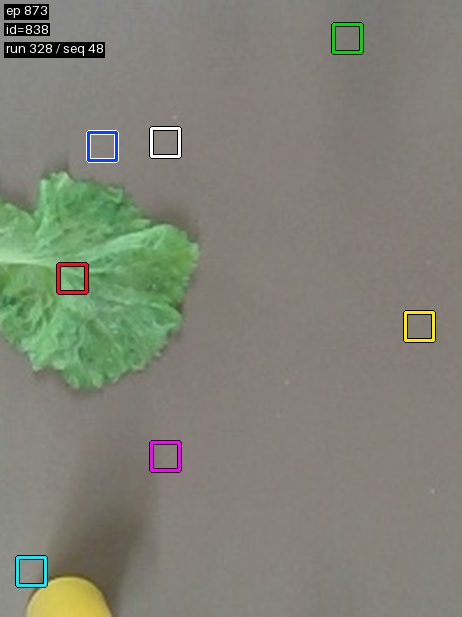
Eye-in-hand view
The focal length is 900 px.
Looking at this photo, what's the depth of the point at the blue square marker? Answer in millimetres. 536 millimetres
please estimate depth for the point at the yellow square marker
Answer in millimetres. 593 millimetres
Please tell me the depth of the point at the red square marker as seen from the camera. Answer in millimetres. 519 millimetres
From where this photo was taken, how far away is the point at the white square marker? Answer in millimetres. 545 millimetres
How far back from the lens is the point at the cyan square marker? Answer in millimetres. 533 millimetres
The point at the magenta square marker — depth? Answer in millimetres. 552 millimetres
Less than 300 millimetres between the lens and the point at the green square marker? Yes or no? no
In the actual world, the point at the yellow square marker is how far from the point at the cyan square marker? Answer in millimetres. 291 millimetres
